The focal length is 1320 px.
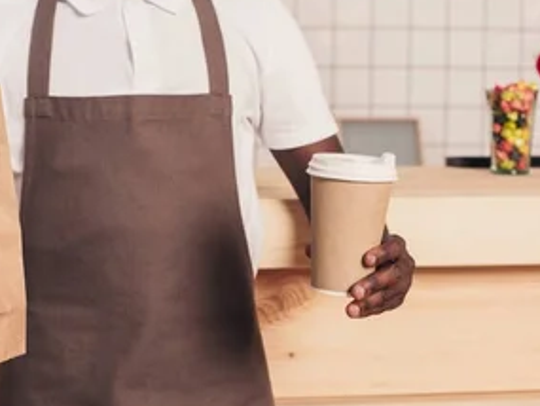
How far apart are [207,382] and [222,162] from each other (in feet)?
0.82

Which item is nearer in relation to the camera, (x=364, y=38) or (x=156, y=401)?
(x=156, y=401)

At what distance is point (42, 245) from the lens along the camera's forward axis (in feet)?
4.73

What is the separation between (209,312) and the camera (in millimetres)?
1482

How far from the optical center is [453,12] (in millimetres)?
3839

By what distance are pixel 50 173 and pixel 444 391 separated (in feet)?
2.14

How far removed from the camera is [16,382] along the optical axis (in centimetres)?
147

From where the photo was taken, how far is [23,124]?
1.47 meters

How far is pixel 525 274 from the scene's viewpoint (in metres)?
1.80

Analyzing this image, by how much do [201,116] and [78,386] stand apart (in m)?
0.33

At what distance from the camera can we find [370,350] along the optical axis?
178cm

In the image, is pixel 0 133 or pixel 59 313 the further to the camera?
pixel 59 313

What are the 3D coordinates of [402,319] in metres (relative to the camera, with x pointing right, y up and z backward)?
(0.18, -0.16, -1.77)

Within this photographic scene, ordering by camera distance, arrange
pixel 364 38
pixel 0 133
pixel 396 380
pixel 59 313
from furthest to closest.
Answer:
pixel 364 38, pixel 396 380, pixel 59 313, pixel 0 133

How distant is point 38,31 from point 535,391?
0.83 m

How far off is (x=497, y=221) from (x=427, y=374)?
229 mm

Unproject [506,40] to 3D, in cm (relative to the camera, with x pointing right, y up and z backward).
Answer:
(68, 46, -387)

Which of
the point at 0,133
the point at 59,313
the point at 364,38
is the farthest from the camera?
the point at 364,38

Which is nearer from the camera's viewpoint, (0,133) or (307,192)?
(0,133)

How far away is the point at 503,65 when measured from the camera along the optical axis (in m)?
3.87

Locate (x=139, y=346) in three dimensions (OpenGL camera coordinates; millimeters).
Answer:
(-144, -158, -1446)

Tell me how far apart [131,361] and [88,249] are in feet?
0.44

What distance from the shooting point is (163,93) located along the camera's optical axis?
4.90ft
